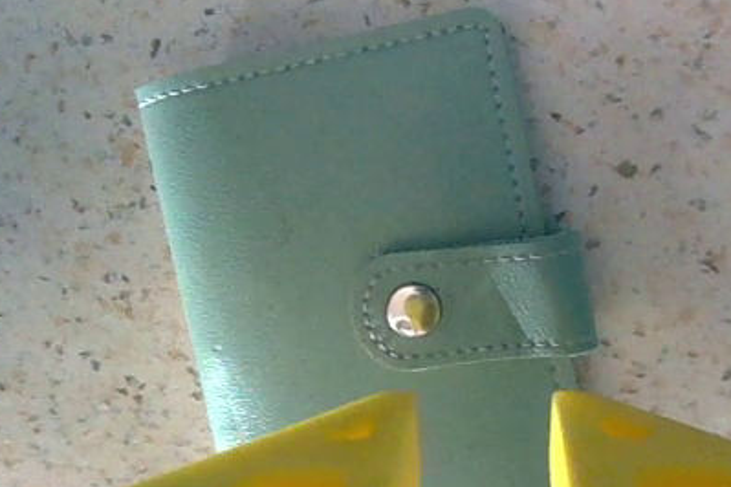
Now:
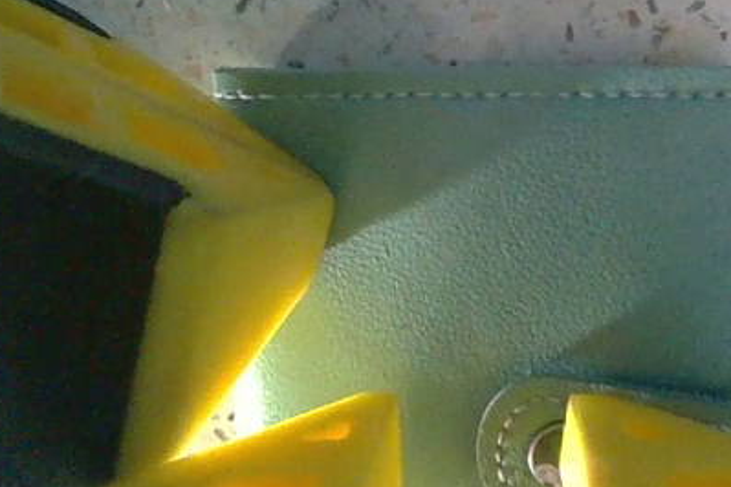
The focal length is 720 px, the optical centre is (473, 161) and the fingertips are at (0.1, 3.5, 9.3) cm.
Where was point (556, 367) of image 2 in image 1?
[394, 244]
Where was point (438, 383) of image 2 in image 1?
[317, 276]
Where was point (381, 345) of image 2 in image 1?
[271, 256]
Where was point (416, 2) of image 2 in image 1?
[266, 23]
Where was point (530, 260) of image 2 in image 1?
[358, 173]
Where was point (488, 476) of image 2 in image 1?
[362, 337]
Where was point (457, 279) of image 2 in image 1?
[314, 197]
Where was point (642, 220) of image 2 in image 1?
[424, 129]
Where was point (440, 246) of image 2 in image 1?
[299, 176]
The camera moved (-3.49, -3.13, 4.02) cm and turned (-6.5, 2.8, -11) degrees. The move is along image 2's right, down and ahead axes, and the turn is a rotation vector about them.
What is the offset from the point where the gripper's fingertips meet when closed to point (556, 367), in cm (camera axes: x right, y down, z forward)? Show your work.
In image 1: (394, 244)
Lens distortion: small
Without the rotation = (394, 244) rotated by (6.5, -2.8, 11) degrees = (352, 143)
Parallax in y = 143 − 367 = -224 px
Pixels from centre = 143 − 161 = -18 px
Depth = (focal length × move down − pixels from centre × move ahead) / parallax = (720 × (-3.13) − (-18) × 4.02) / (-224) = (-2253.6 − (-72.36)) / (-224) = -2181.24 / (-224) = 9.7 cm
Right of the camera = (x − centre x) × depth / focal length = (556 − 473) × 9.7 / 720 = 1.1 cm
Down from the camera = (y − centre y) × depth / focal length = (367 − 161) × 9.7 / 720 = 2.8 cm
From the fingertips = (right, down, depth) − fingertips = (1.1, 2.8, 9.7) − (0.1, 3.5, 9.3) = (1.0, -0.7, 0.4) cm
If I closed now, would that point be between the fingertips? maybe
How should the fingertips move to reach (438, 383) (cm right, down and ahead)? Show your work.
In image 1: (317, 276)
Lens distortion: small
Without the rotation = (317, 276) rotated by (6.5, -2.8, 11) degrees = (270, 160)
Parallax in y = 160 − 383 = -223 px
Pixels from centre = 160 − 161 = -1 px
Depth = (focal length × move down − pixels from centre × move ahead) / parallax = (720 × (-3.13) − (-1) × 4.02) / (-223) = (-2253.6 − (-4.02)) / (-223) = -2249.58 / (-223) = 10.1 cm
Right of the camera = (x − centre x) × depth / focal length = (438 − 473) × 10.1 / 720 = -0.5 cm
Down from the camera = (y − centre y) × depth / focal length = (383 − 161) × 10.1 / 720 = 3.1 cm
From the fingertips = (right, down, depth) − fingertips = (-0.5, 3.1, 10.1) − (0.1, 3.5, 9.3) = (-0.6, -0.4, 0.8) cm
If I closed now, would that point be between the fingertips? maybe
